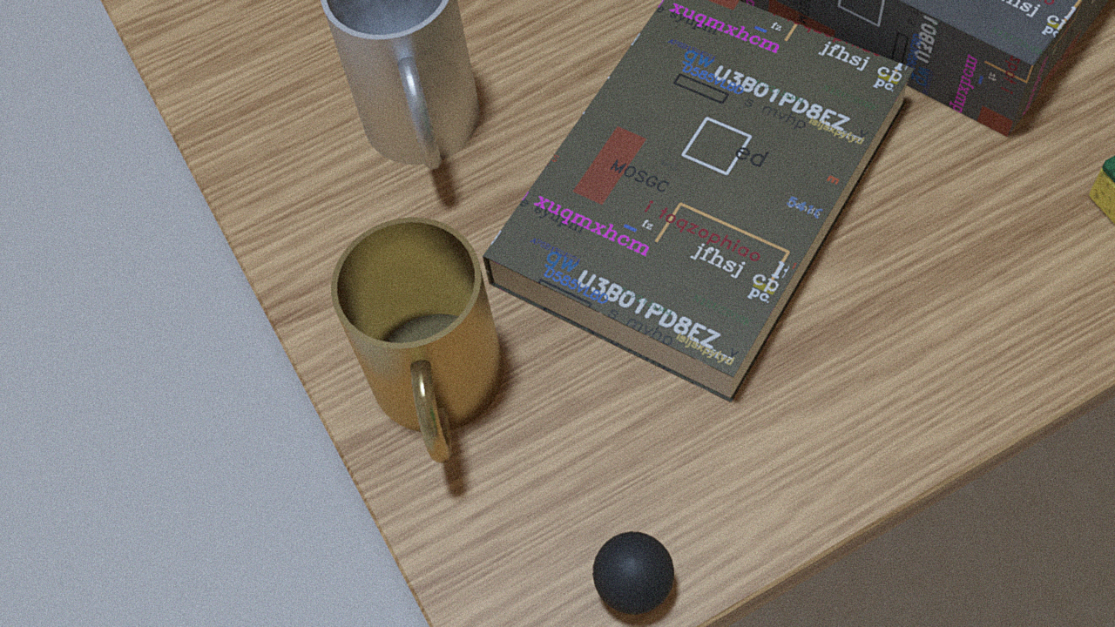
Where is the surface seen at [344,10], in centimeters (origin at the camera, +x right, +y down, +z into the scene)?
(-12.0, -17.0, 76.1)

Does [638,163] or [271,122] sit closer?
[638,163]

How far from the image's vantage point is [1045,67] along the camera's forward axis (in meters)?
0.77

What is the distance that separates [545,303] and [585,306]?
3.8 centimetres

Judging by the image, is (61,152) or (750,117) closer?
(750,117)

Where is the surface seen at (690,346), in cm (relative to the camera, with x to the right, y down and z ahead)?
(6.9, 1.7, 70.3)

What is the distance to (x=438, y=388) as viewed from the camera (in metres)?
0.68

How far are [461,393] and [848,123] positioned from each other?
268 mm

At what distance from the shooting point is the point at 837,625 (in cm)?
130.2

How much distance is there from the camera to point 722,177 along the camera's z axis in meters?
0.75

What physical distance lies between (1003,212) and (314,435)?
86.8cm

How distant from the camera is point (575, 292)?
72.3 cm

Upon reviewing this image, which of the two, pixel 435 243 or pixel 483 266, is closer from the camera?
pixel 435 243

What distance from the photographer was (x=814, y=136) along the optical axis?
0.76 meters

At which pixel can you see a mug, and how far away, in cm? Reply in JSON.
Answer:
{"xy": [415, 303], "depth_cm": 74.1}

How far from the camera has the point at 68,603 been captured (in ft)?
4.50

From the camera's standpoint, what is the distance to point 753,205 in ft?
2.43

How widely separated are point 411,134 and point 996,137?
0.34 metres
